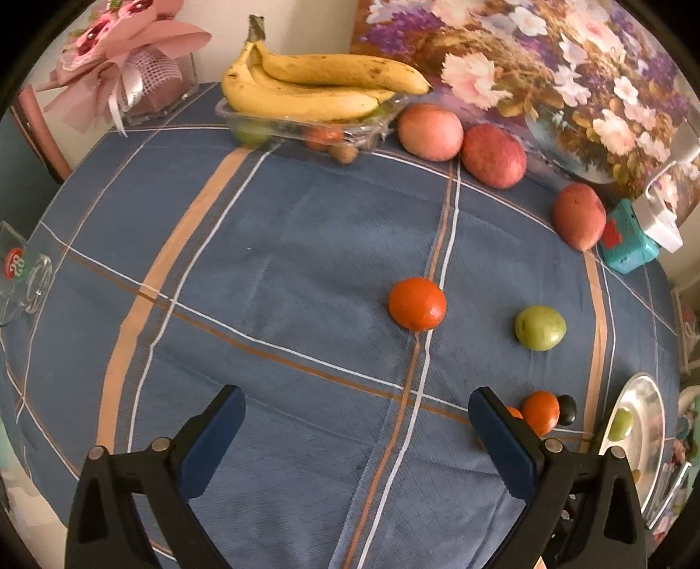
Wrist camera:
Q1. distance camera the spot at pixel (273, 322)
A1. 185 millimeters

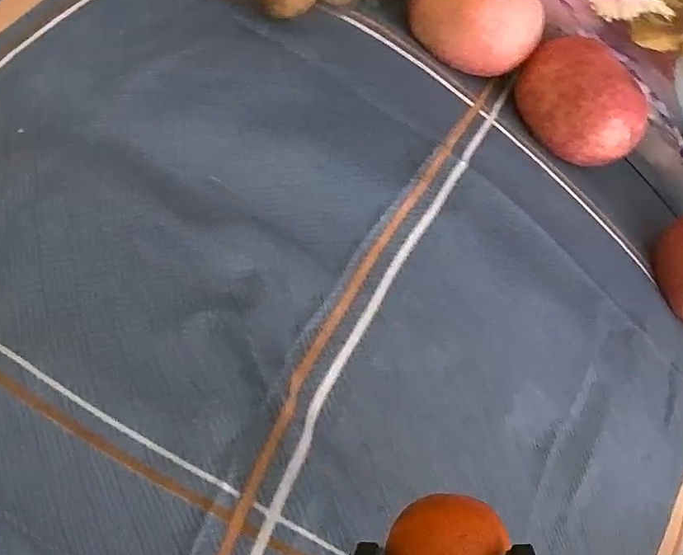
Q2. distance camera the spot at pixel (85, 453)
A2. 132 millimeters

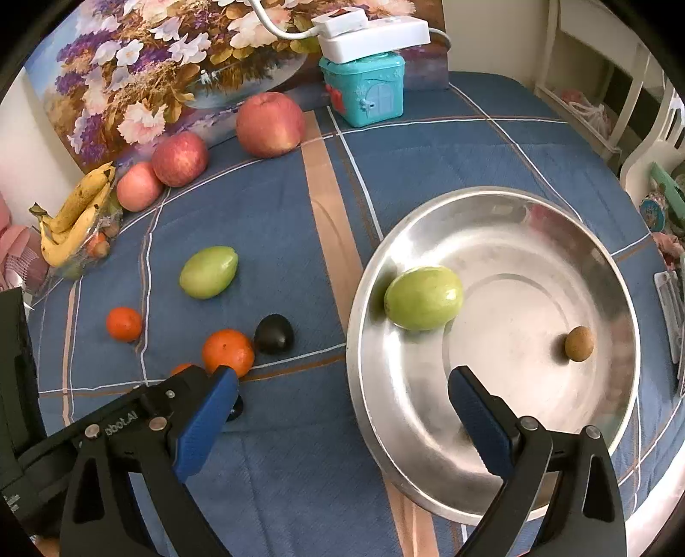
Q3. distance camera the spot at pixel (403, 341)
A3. 166 millimeters

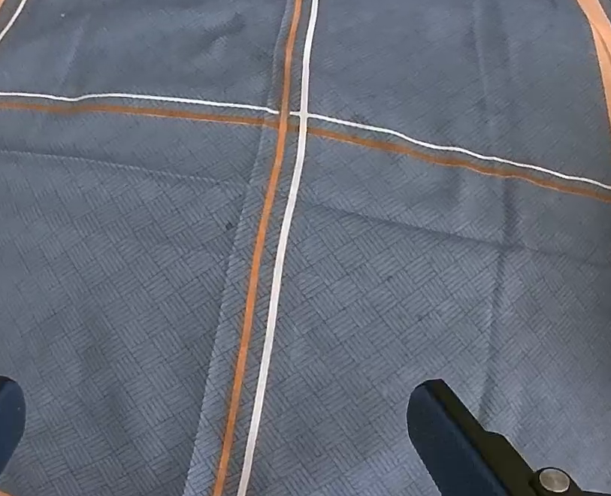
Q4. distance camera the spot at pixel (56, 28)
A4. 232 millimeters

